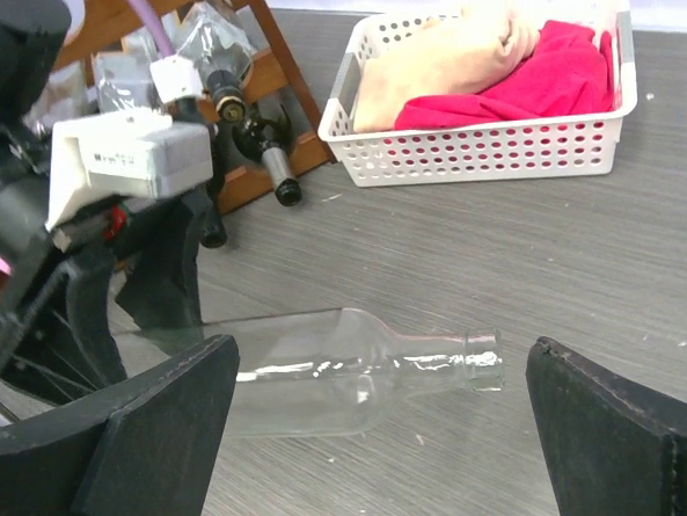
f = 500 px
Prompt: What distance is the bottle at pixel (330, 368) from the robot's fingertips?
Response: 106 millimetres.

